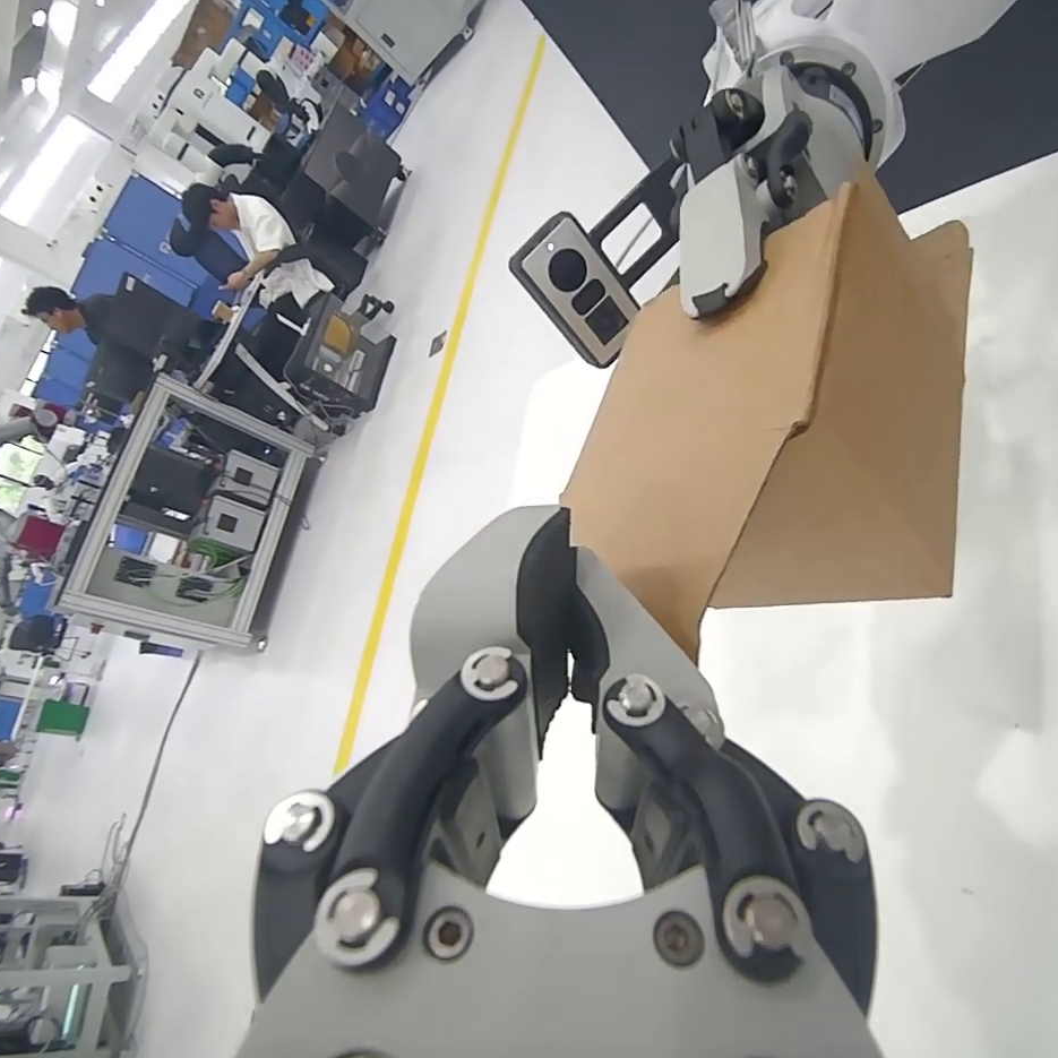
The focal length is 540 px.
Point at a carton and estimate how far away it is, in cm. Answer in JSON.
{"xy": [719, 428], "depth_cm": 13.1}
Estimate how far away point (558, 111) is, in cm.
260.9
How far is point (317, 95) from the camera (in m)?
4.249
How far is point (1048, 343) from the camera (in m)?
0.335
